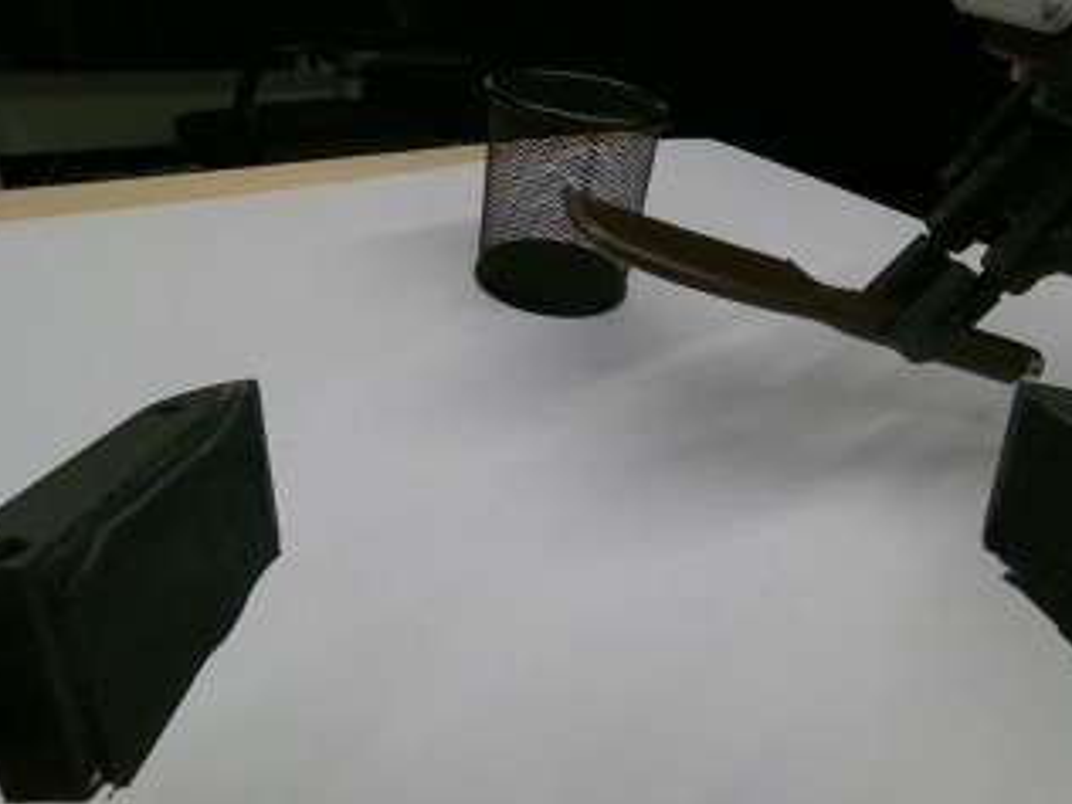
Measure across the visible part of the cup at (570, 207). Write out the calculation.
Physical size ≈ 13.0 cm
Opposite edges: (564, 315), (578, 71)
Size in pixels = sqrt((578 - 564)^2 + (315 - 71)^2) = 244 px
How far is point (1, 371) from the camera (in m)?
0.268
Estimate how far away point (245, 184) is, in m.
0.504
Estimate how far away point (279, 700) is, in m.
0.183
